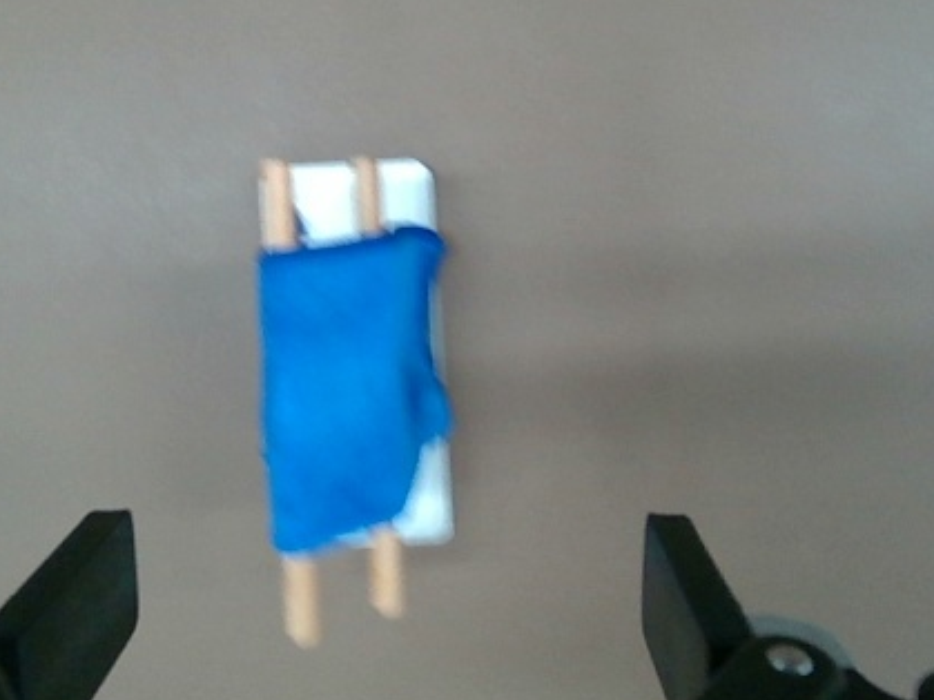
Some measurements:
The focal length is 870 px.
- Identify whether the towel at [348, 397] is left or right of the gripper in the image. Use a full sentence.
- Aligning the TCP with the towel at [348, 397] requires a shift to the left.
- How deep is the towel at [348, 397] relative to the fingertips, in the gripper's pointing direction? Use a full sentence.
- The along-axis distance from the fingertips to the towel at [348, 397] works out to 27.1 cm.
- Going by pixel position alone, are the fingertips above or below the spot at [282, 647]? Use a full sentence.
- In the image, the fingertips are above the spot at [282, 647].
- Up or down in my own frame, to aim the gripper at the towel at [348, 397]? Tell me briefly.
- It's down.
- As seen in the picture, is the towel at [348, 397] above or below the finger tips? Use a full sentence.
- In the picture, the towel at [348, 397] is above the finger tips.
